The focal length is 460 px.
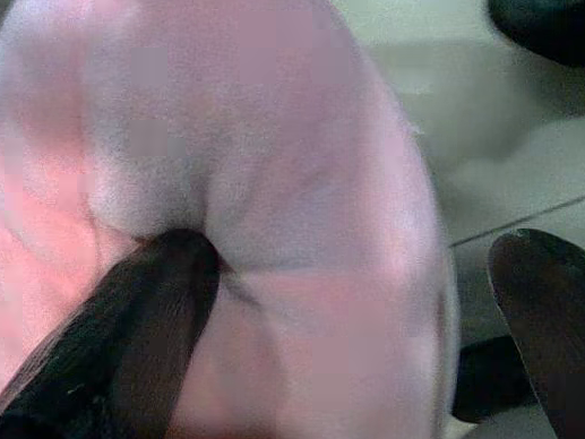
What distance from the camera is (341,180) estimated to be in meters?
0.091

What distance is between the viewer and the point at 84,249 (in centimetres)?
9.5

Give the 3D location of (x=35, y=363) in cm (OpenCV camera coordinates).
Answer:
(-3.4, 1.9, 6.3)

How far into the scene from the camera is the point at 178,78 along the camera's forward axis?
84mm

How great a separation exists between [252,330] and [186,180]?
3.4 cm

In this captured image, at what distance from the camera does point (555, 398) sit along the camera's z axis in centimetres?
8.0

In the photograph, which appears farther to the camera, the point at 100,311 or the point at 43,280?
the point at 43,280

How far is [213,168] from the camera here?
90 mm

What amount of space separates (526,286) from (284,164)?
54 mm

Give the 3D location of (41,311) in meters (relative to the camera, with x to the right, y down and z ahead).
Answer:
(-0.051, 0.019, 0.095)

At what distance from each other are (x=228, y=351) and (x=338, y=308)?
0.084ft

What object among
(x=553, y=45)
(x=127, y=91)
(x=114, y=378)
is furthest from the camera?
(x=553, y=45)

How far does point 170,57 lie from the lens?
0.083 meters

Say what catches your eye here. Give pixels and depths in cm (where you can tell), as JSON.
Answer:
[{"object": "pink pillow", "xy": [233, 198], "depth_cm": 9.1}, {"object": "pale tiled floor", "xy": [560, 164]}]

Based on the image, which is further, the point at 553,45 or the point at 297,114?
the point at 553,45

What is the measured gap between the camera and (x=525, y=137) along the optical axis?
0.424 meters

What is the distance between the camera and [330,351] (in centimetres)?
9.2
